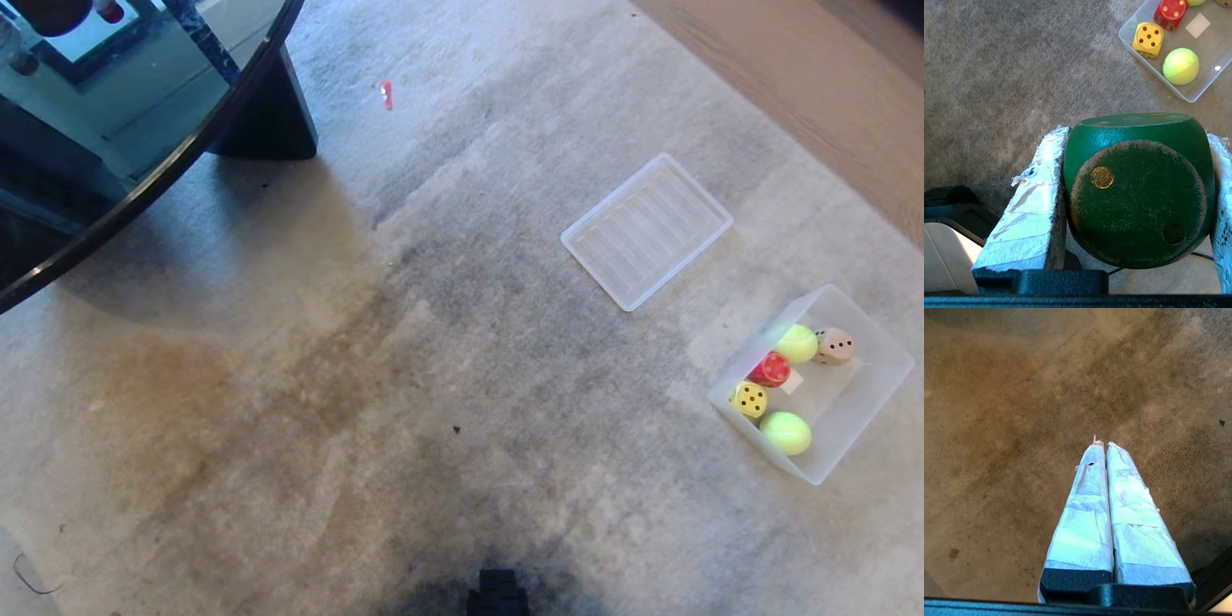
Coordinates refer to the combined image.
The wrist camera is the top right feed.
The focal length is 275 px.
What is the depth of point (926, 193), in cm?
49.1
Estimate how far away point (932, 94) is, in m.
0.56
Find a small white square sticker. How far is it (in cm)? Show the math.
Location: (1198, 25)
Opposite edges: (1190, 33), (1205, 17)
Apparent span = √((1205 − 1190)² + (33 − 17)²) = 22 px
Actual span ≈ 4.1 cm
Distance from the camera = focal length × actual span ÷ apparent span = 275 × 4.1 ÷ 22 = 51.2 cm
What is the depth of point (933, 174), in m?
0.58
